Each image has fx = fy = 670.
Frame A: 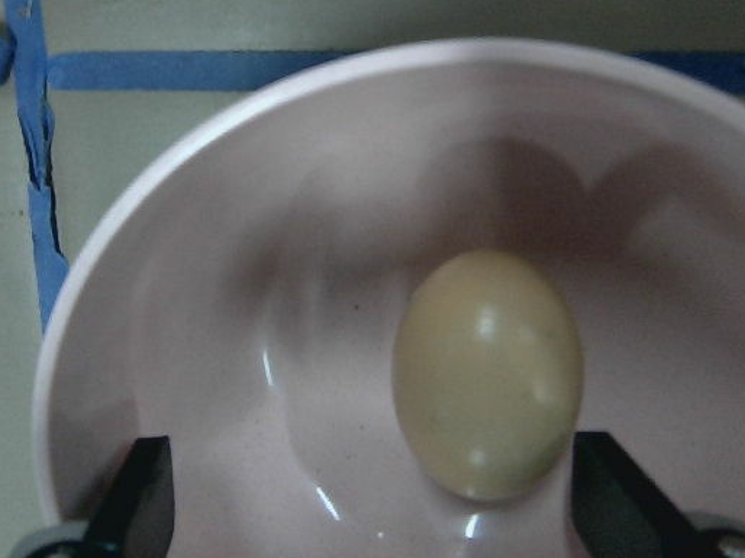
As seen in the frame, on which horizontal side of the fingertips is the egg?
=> right
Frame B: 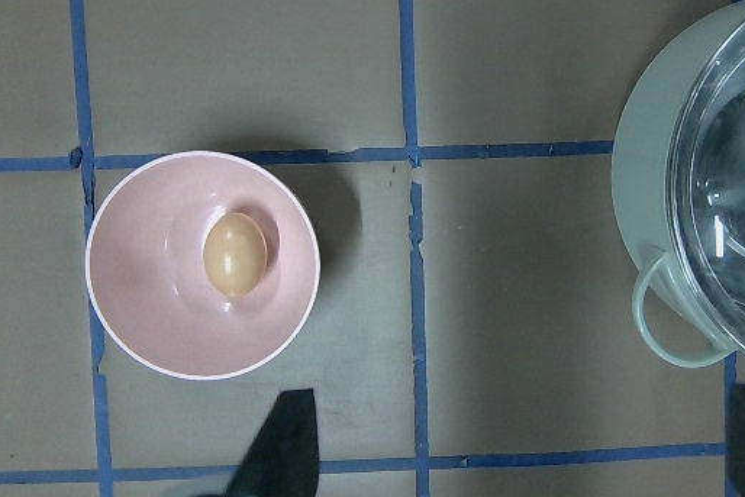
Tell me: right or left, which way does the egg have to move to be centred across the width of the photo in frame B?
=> right
